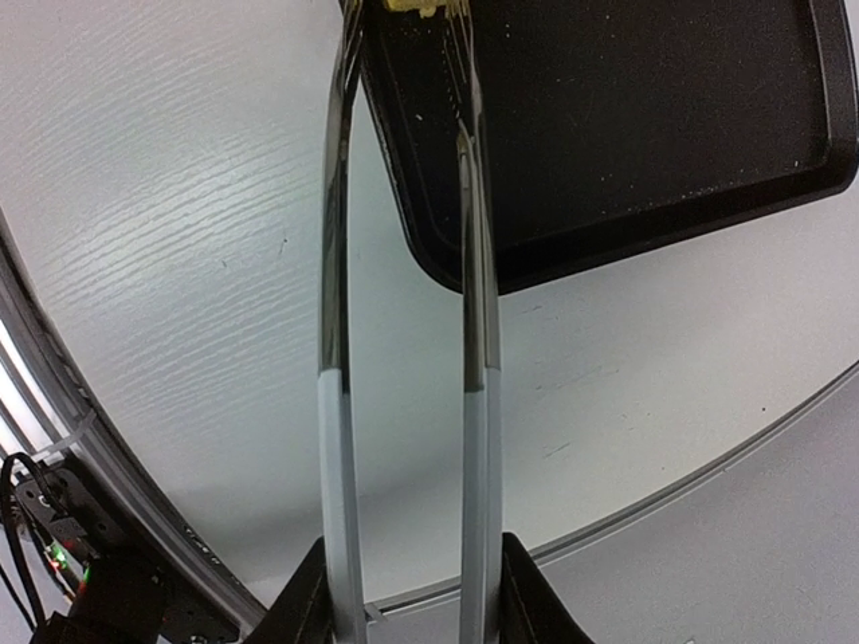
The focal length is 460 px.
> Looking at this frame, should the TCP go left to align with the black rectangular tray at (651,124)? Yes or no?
No.
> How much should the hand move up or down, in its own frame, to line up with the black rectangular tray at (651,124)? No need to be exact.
Move the gripper 9 centimetres up.
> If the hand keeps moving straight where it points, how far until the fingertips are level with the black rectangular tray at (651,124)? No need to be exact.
Roughly 18 centimetres ahead of the tips.
